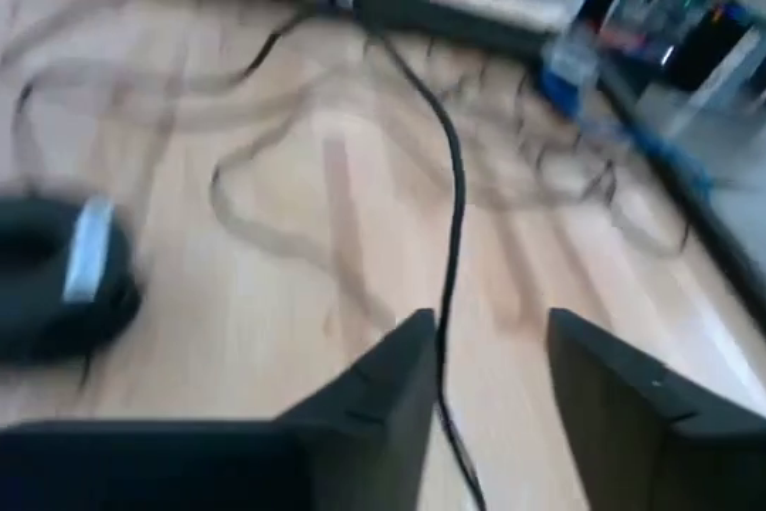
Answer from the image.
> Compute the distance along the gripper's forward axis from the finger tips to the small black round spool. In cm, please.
4.2 centimeters.
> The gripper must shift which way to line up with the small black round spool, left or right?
Left.
